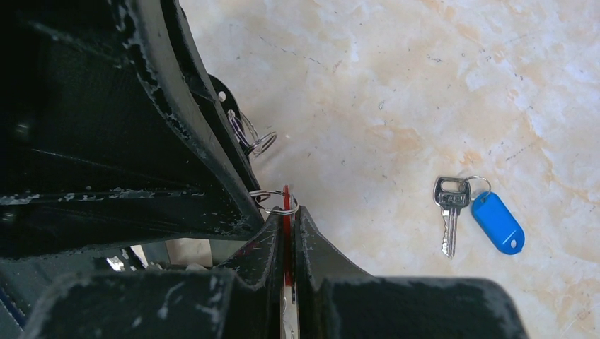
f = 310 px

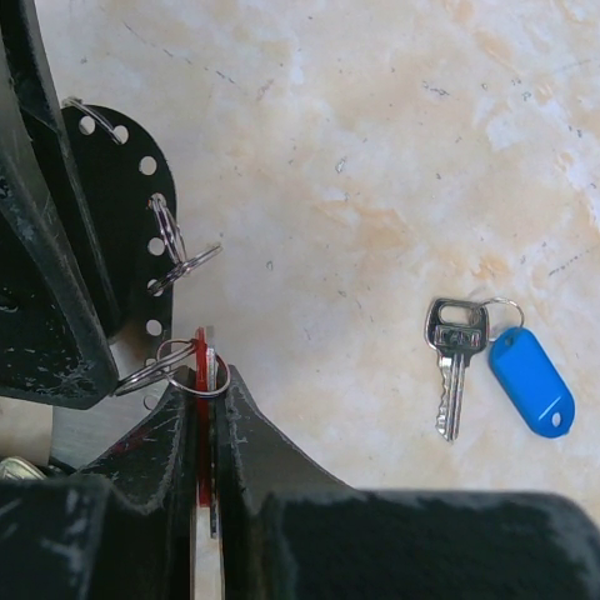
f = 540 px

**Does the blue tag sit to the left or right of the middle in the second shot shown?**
Right.

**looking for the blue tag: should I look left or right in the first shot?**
Right.

